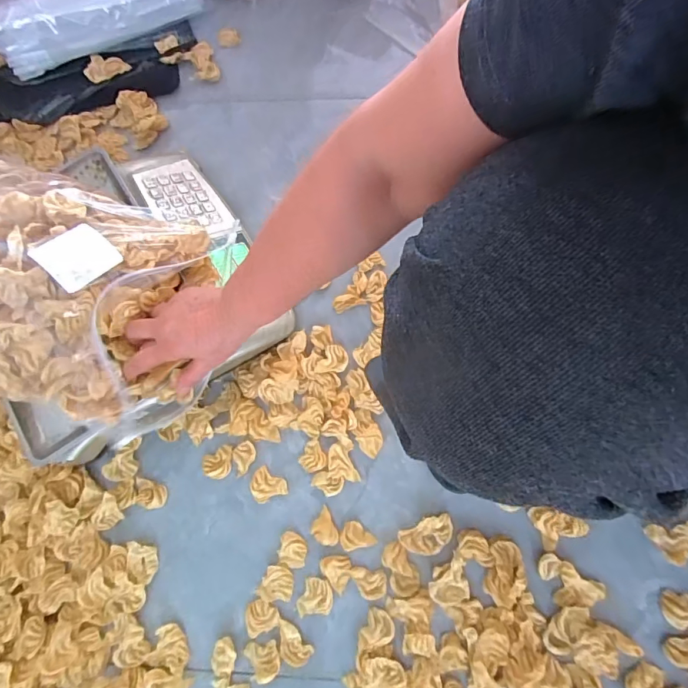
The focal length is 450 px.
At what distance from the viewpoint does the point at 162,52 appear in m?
0.709

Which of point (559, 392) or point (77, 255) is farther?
point (77, 255)

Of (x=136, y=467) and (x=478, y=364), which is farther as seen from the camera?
(x=136, y=467)

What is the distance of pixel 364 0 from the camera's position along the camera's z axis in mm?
730

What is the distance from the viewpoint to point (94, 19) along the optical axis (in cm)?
66.9

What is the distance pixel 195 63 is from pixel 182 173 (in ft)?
0.782

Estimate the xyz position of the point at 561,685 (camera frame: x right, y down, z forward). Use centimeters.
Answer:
(23.7, 36.8, 52.7)

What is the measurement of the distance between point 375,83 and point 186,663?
86.7 cm

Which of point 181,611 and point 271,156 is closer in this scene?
point 181,611

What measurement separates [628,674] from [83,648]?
0.618 meters

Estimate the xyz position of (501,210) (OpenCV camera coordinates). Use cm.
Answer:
(5.8, -5.0, 16.1)

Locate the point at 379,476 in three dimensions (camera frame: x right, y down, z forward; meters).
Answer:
(0.046, 0.166, 0.594)

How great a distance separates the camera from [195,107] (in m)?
0.729

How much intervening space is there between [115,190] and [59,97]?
276 mm

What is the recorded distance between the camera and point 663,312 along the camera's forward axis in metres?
0.138

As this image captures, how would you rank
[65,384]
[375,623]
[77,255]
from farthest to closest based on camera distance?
[375,623]
[65,384]
[77,255]

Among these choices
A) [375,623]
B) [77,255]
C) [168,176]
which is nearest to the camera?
[77,255]

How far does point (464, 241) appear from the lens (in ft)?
0.549

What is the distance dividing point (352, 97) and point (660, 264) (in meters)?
0.696

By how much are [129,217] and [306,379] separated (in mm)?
293

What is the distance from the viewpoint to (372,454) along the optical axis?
0.581 m

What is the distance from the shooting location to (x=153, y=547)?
58.6 centimetres

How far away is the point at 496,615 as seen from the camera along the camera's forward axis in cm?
54.4
